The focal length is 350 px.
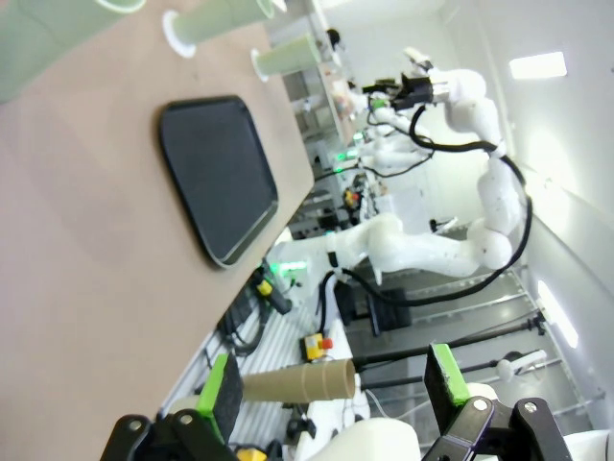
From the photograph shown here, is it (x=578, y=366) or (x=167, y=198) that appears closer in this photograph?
(x=167, y=198)

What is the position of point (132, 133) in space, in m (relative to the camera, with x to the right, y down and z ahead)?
(-0.214, -0.125, 0.382)

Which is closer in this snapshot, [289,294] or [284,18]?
[289,294]

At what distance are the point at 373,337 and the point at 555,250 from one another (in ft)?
7.698

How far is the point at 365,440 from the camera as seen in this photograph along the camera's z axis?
355mm

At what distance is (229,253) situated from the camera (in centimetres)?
54.9

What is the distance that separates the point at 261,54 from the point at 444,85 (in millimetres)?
524

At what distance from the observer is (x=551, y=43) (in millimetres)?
2310

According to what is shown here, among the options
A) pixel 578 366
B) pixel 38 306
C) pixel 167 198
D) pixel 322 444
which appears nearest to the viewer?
pixel 38 306

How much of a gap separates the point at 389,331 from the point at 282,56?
3492 millimetres

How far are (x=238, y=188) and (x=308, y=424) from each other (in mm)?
655

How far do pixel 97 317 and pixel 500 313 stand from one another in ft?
14.398

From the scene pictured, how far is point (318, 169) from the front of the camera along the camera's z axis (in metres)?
2.701

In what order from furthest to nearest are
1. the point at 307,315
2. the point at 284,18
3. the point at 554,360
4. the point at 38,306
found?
the point at 284,18 > the point at 554,360 > the point at 307,315 > the point at 38,306

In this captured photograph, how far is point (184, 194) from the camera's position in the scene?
44.9 centimetres

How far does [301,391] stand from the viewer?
683mm

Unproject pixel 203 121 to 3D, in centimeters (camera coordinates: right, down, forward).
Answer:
(-17.4, -19.3, 55.2)

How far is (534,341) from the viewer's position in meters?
3.149

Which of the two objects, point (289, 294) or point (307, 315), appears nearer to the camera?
point (289, 294)

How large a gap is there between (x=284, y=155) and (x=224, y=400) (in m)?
0.843

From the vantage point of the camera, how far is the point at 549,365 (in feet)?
9.308

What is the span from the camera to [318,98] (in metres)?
2.313

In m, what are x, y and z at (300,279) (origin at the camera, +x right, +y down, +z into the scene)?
(-0.018, 0.134, 1.059)
